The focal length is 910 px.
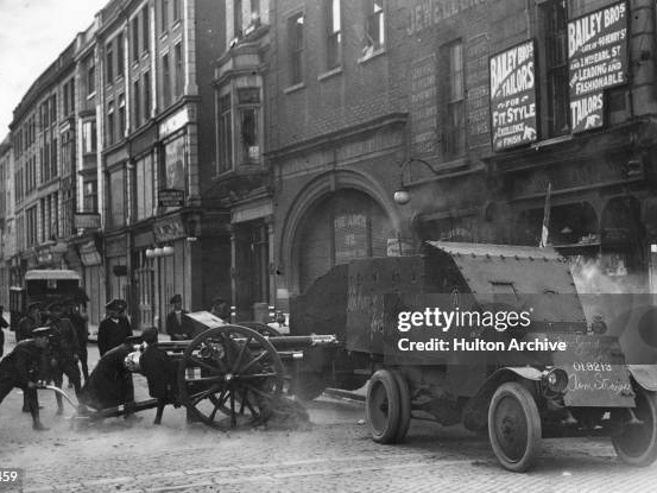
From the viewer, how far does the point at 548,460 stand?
8805 mm

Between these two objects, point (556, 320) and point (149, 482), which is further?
point (556, 320)

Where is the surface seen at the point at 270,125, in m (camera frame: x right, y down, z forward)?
(-1.65, -3.43, 25.70)

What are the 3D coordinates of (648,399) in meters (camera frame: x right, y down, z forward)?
(2.93, 1.40, 8.35)

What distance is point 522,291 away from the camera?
9508mm

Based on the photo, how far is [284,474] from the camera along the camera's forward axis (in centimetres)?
821

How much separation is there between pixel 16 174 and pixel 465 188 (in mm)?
44113

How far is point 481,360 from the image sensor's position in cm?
885

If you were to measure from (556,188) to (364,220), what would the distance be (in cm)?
666

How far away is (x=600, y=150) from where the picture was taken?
1411 cm

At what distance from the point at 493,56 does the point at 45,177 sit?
40.4 metres

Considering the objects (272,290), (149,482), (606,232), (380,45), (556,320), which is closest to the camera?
(149,482)

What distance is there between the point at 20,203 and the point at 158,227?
26.5 meters

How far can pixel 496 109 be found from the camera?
54.6 feet

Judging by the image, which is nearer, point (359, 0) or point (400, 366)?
point (400, 366)

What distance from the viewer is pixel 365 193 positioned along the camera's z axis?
21386 millimetres

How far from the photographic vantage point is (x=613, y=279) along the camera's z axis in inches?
557

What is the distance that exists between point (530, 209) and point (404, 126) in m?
4.49

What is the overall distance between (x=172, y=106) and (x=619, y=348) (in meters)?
26.8

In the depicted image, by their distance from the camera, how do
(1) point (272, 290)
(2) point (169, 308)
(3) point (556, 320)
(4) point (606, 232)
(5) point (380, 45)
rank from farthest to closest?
(2) point (169, 308), (1) point (272, 290), (5) point (380, 45), (4) point (606, 232), (3) point (556, 320)

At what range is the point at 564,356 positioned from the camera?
8290 mm

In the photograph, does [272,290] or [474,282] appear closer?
[474,282]

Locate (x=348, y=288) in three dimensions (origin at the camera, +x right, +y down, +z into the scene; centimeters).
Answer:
(25, 53, 1147)
